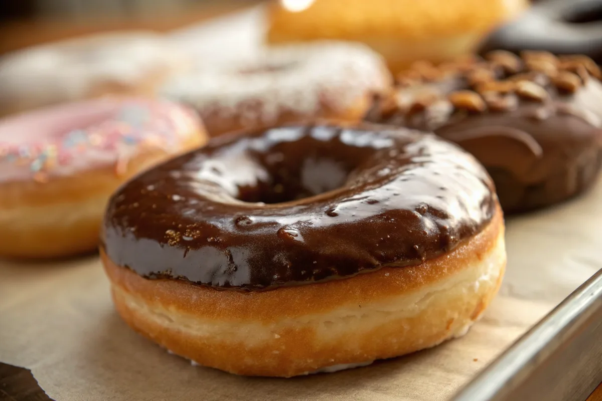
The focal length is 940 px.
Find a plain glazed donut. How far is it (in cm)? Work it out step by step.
Position in the image: (305, 247)
Edges: (103, 262), (500, 232)
Size in the image = sqrt((500 - 103)^2 + (262 - 232)^2) = 398 px
Actual size: about 9.4 cm
Depth = focal length * actual size / size in the image = 940 * 9.4 / 398 = 22.2 cm
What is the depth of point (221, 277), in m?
0.216
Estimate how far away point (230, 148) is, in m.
0.275
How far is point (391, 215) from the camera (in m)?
0.218
